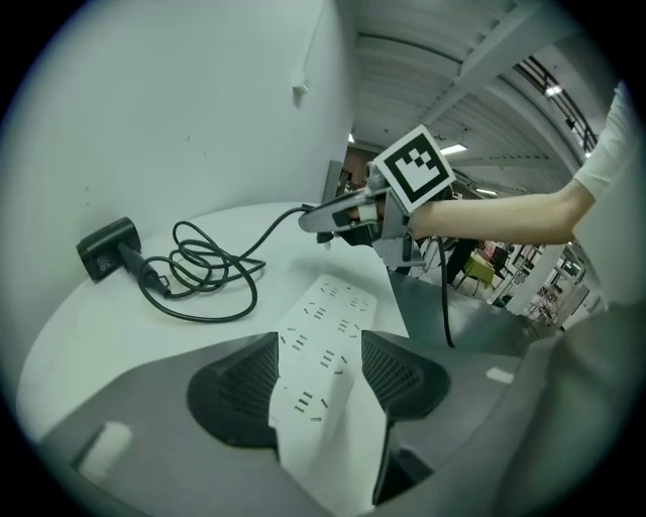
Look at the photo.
Find out if pixel (325,351) is farther than 24 cm from the camera
Reply YES or NO.
NO
How far apart are pixel (387,140) and pixel (311,299) in real space, point to point? A rough figure will do.
558 cm
Looking at this photo, what's the depth of pixel (311,299)? A rough figure will do.
20 cm
